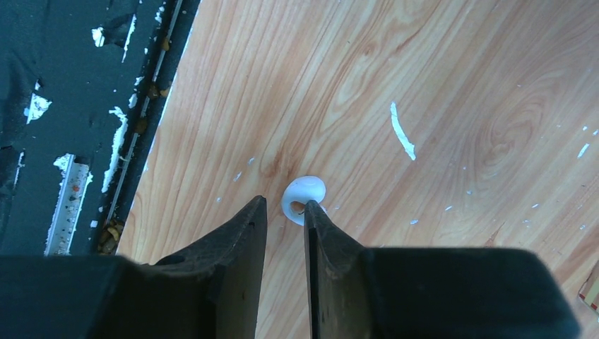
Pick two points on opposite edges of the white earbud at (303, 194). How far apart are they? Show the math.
Real size ~ 2.7 cm
Opposite edges: (286, 217), (317, 177)
Apparent size = sqrt((317 - 286)**2 + (217 - 177)**2) = 51 px
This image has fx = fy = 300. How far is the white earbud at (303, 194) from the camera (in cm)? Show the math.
Distance from the camera = focal length * real size / apparent size = 300 * 2.7 / 51 = 15.9 cm
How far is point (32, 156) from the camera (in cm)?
14.1
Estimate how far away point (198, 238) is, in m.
0.165
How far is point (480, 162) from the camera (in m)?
0.163
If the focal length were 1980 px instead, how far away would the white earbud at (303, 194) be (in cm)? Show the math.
Distance from the camera = focal length * real size / apparent size = 1980 * 2.7 / 51 = 104.8 cm
